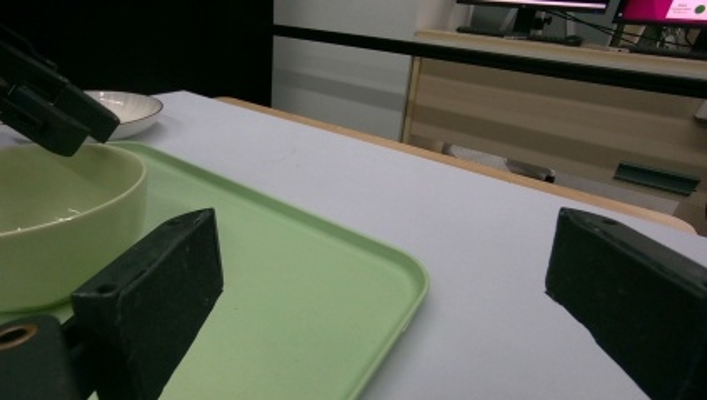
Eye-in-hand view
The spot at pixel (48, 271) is 35 mm above the table.
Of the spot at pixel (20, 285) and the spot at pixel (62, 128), the spot at pixel (62, 128) is higher.
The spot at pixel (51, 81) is 100 mm above the table.
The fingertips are 103 mm off the table.
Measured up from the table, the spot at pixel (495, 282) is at 0 mm.
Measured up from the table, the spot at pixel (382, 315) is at 0 mm.
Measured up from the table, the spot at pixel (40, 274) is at 35 mm.
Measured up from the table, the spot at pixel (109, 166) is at 51 mm.
